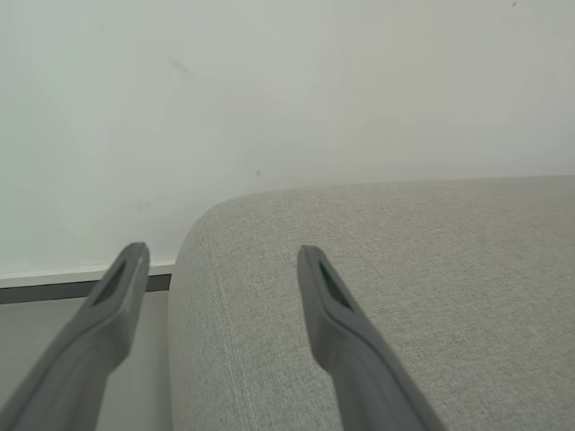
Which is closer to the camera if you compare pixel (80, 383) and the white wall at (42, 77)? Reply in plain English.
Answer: Looks like pixel (80, 383).
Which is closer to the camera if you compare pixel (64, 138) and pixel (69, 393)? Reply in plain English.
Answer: Looks like pixel (69, 393).
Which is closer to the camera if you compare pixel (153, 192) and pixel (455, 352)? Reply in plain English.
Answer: Looks like pixel (455, 352).
